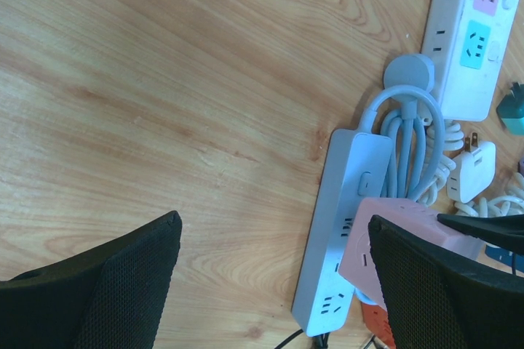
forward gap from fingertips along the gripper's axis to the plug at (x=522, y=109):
7.7 inches.
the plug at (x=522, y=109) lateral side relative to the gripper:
Right.
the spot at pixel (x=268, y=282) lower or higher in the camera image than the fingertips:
Lower.
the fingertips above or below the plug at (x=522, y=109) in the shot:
Below.
